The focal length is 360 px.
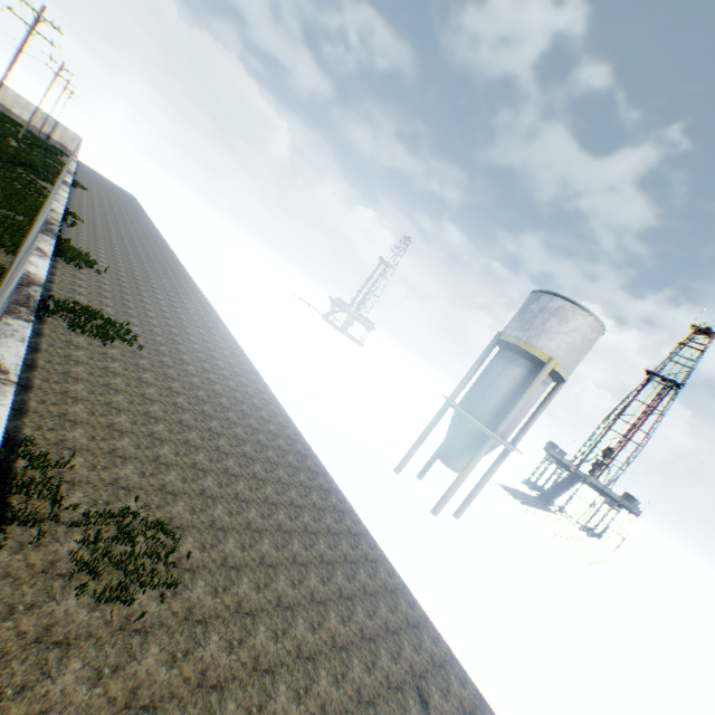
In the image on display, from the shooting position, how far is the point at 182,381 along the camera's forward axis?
44.4 ft

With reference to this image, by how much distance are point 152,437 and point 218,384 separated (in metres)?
5.94

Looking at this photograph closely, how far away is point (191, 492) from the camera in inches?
342

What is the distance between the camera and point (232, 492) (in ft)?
31.7

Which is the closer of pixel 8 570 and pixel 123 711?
pixel 123 711

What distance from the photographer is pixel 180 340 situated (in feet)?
56.4

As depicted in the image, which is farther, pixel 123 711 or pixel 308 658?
pixel 308 658

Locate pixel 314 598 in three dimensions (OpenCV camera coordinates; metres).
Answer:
(-0.98, 5.51, 8.18)

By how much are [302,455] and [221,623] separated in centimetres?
824

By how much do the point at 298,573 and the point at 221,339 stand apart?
53.2 ft

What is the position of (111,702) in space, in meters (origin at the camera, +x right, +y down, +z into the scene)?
(-3.11, 4.35, 4.51)

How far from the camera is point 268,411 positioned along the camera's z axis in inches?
643

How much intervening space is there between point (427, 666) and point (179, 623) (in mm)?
6122

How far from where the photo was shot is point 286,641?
22.2ft

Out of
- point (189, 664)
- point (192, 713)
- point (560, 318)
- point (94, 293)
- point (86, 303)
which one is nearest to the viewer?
point (192, 713)

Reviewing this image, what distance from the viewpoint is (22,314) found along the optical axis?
3.57 m

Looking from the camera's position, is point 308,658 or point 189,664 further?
point 308,658

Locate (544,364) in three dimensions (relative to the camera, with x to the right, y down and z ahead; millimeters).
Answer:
(9242, 359, 17656)

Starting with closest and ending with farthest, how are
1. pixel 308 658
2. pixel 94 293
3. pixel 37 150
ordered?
pixel 308 658 < pixel 94 293 < pixel 37 150

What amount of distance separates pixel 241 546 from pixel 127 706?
11.8ft

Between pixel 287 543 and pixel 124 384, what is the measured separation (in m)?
6.82

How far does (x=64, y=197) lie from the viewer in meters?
9.59

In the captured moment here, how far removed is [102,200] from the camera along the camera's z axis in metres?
39.9
